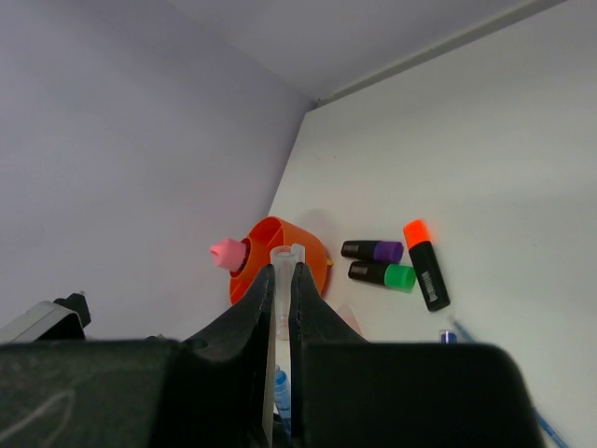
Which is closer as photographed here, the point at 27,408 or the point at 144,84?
the point at 27,408

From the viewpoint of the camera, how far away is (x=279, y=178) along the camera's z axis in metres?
0.823

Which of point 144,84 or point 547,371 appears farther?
point 144,84

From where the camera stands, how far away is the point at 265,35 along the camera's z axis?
69.5cm

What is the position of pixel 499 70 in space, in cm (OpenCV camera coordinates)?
(23.1, -18.1, 42.2)

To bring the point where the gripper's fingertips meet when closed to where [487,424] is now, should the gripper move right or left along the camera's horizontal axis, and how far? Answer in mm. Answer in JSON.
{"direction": "right", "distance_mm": 20}

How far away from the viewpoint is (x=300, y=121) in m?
0.846

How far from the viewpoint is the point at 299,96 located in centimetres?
84.3

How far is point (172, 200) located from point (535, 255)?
1.976 feet

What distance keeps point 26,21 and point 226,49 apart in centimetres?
33.5

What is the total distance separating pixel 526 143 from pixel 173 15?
662 millimetres

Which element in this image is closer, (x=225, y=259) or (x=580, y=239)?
(x=580, y=239)

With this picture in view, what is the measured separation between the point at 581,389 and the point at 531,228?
13.2 cm

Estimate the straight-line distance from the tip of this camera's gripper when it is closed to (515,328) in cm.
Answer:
24.7

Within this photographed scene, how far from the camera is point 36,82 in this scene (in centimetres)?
59.4

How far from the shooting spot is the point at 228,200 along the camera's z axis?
764 millimetres

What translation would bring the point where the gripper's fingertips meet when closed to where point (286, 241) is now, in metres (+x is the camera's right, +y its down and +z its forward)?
(-0.012, 0.000, 0.335)

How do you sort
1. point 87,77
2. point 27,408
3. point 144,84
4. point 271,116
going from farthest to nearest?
point 271,116
point 144,84
point 87,77
point 27,408

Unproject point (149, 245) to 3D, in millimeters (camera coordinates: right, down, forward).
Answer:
(-282, 35, 689)

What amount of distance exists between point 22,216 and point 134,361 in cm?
70.7

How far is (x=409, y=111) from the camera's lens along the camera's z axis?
21.00 inches

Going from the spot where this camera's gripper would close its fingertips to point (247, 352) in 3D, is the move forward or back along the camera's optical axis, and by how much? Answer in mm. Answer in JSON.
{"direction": "back", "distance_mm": 84}

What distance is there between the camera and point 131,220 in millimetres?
673

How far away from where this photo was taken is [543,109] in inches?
14.07

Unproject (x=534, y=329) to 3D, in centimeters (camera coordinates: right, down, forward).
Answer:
(18.6, 8.2, 28.9)

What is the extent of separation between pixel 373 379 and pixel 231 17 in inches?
30.39

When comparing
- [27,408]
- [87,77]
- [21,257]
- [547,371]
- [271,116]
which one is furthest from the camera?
[271,116]
